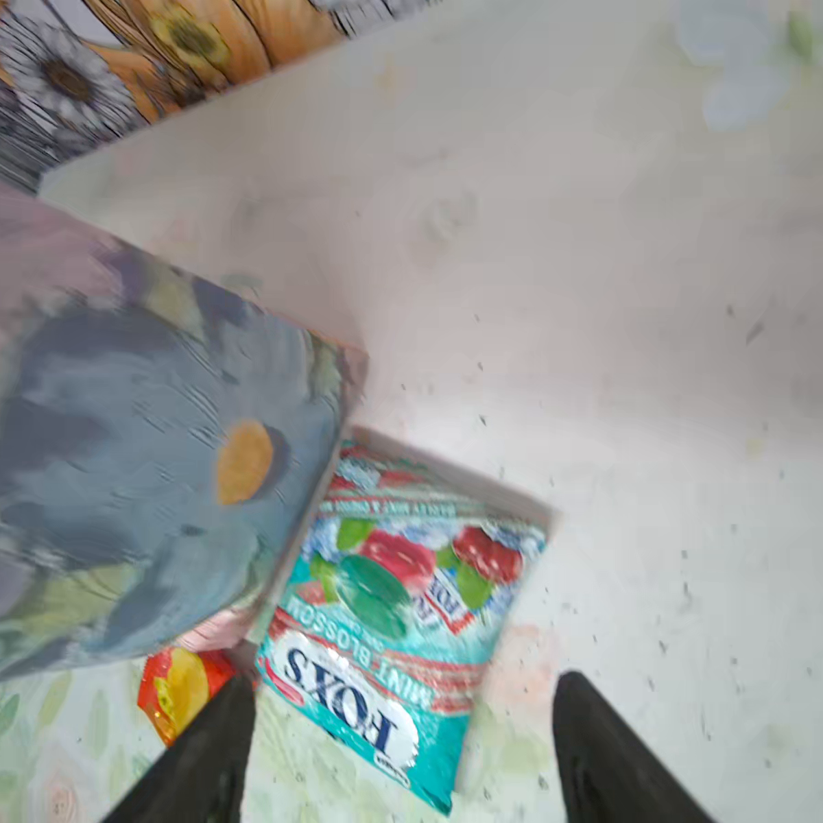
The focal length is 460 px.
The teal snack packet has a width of 12 centimetres.
